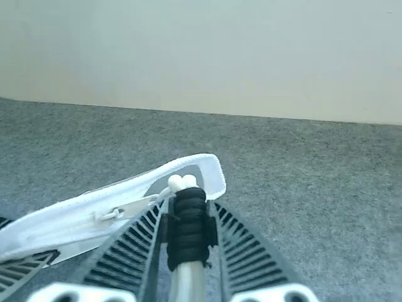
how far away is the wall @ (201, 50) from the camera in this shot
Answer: 42.4 cm from the camera.
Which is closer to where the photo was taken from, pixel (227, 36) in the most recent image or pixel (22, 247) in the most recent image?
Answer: That would be pixel (22, 247) in the most recent image.
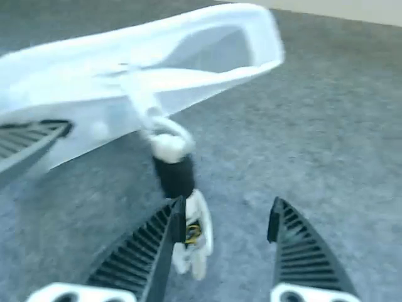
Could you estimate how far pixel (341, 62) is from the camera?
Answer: Approximately 33.8 cm.
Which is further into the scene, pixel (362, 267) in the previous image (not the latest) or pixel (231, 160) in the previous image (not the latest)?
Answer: Pixel (231, 160) in the previous image (not the latest), it's more distant.
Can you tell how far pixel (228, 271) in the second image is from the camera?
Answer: 20.6 cm from the camera.
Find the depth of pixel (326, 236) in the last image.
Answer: Around 21.6 cm.
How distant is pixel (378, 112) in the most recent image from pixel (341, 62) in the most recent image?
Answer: Around 8.5 cm.
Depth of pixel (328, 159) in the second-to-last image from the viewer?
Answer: 36.9 cm or so.
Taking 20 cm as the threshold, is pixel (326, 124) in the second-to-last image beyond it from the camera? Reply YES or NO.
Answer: YES.
